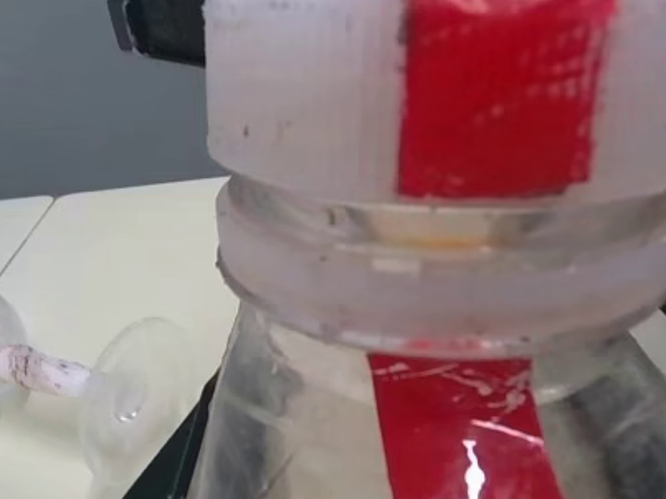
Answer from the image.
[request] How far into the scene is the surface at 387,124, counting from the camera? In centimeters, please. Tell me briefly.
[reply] 6.2 centimeters from the camera.
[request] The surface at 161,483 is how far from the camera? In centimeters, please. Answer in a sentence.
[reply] I'd estimate 6.8 centimeters.
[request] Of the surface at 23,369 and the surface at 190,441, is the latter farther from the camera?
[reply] no
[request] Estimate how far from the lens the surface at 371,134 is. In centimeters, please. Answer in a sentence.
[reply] It's 6.3 centimeters away.
